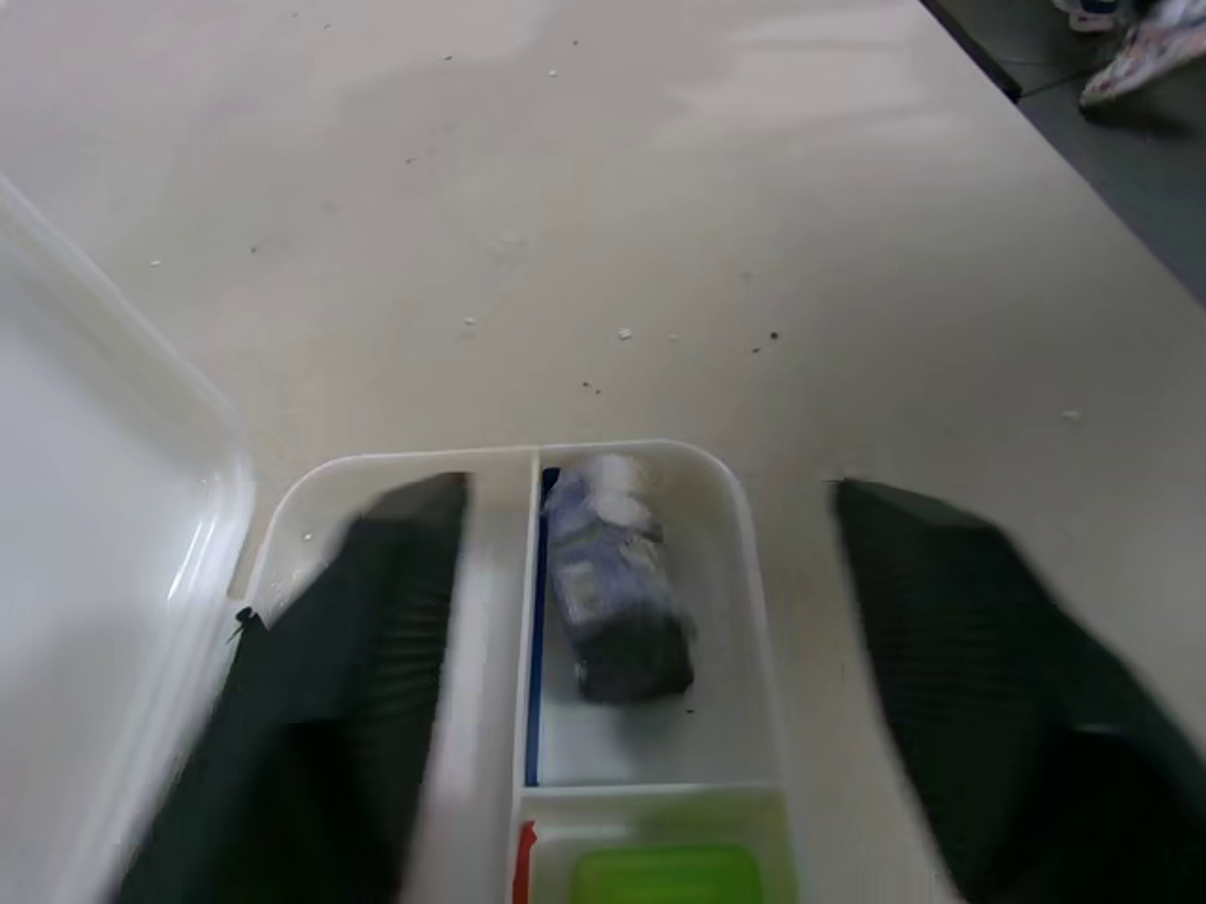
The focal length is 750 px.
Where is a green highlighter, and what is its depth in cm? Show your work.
Position in the image: (698, 874)
Edges: (573, 874), (758, 874)
Size in the image = 758 - 573 = 185 px
Real size ≈ 2.6 cm
Distance = focal length * real size / size in the image = 750 * 2.6 / 185 = 10.5 cm
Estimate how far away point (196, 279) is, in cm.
20.7
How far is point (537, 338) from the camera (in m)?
0.18
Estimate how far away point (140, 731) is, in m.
0.13
